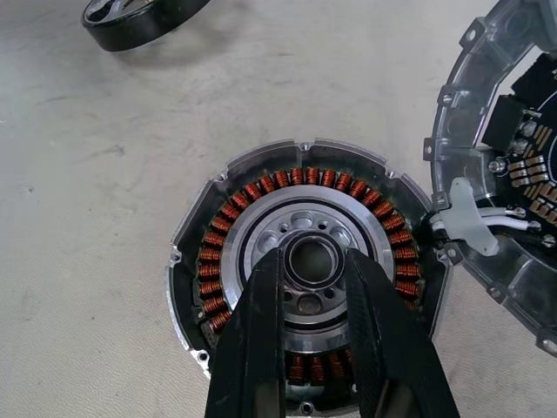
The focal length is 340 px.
(1) Determine the distance from the surface at (408, 294) to the surface at (236, 121).
(A) 59 mm (B) 112 mm
Solution: B
(2) Is the surface at (408, 294) less than 200 mm away from where the picture was taken?
(A) Yes (B) No
Solution: A
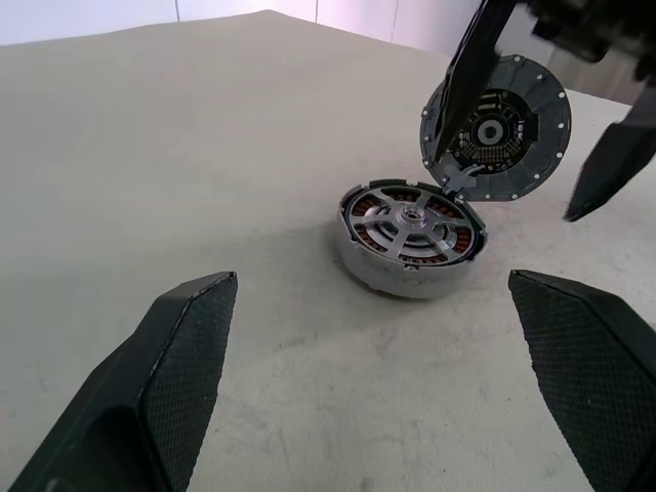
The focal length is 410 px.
(3) Determine the distance from the surface at (451, 412) to the surface at (273, 263).
(A) 31 mm (B) 274 mm (C) 64 mm (D) 132 mm
Solution: D
(4) Is the surface at (404, 191) less than 160 mm away from where the picture was taken?
(A) Yes (B) No
Solution: B
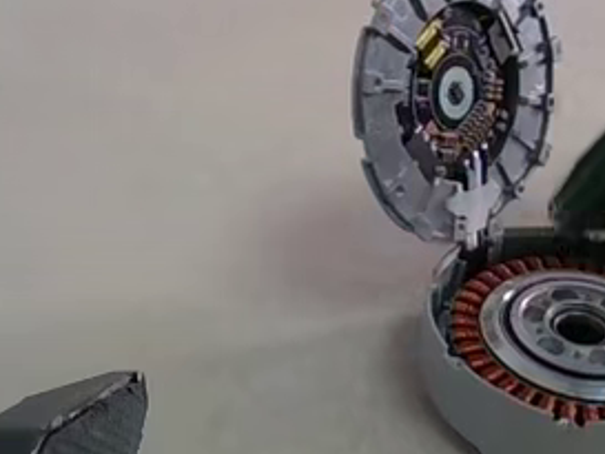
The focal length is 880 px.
(5) Determine the distance from the surface at (532, 102) to the surface at (442, 328).
(A) 171 mm (B) 83 mm (C) 354 mm (D) 731 mm
Solution: B
(6) Is the surface at (532, 102) less than 100 mm away from where the picture was taken?
(A) Yes (B) No
Solution: B
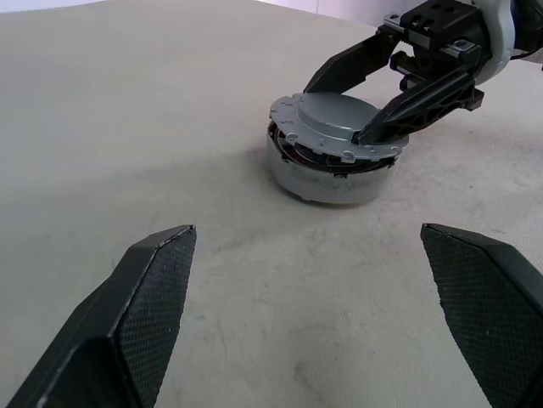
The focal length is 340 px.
(7) Determine the distance from the surface at (366, 383) to the surface at (222, 328).
(A) 71 mm (B) 50 mm
Solution: A
(8) Is the surface at (215, 158) less than 600 mm away from where the picture was taken?
(A) No (B) Yes
Solution: B
